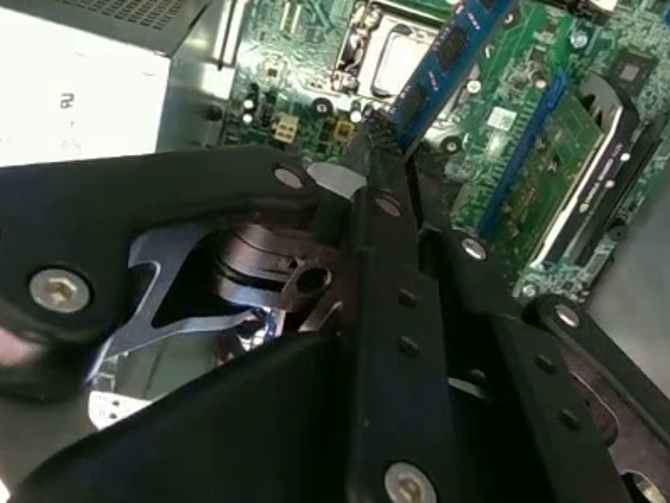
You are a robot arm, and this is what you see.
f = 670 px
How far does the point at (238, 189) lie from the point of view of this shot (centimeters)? I'd say 10.7 centimeters.
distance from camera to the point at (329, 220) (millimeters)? The depth is 122 millimeters.
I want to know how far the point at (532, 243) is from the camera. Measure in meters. It's 0.322 meters away.
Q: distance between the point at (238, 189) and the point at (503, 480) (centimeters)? It comes to 5.7 centimeters.
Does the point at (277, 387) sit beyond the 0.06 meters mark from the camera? yes
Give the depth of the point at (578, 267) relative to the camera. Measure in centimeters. 41.0 centimeters or so.
